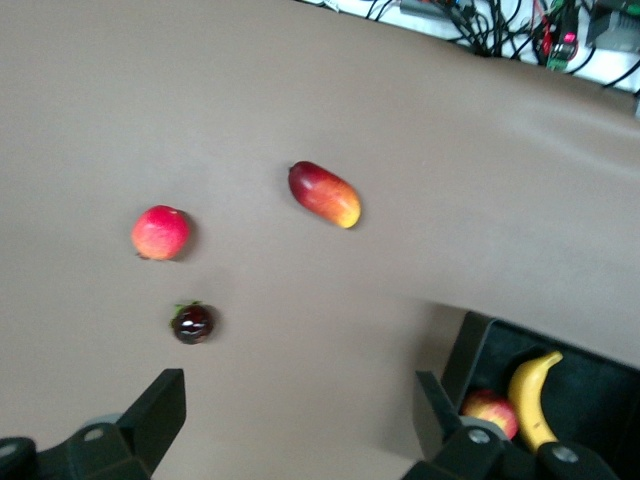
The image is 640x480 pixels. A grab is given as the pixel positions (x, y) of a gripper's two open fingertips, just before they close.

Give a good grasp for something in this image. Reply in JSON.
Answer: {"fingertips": [[449, 347], [487, 355]]}

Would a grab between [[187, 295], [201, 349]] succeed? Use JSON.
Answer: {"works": true}

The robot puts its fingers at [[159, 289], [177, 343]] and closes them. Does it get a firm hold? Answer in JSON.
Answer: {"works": false, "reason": "slips"}

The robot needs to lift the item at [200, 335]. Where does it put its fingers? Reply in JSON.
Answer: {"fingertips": [[180, 301], [210, 342]]}

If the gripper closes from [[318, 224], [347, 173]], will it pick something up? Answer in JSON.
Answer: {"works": true}

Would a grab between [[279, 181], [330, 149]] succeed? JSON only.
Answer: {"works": false, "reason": "slips"}

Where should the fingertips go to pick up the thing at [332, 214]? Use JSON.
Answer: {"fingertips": [[310, 219], [337, 169]]}

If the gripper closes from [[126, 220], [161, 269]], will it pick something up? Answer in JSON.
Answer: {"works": false, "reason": "slips"}

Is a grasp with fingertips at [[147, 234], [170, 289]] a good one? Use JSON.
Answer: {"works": false, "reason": "finger_hits_object"}

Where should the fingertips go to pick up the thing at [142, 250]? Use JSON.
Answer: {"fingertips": [[162, 201], [164, 262]]}

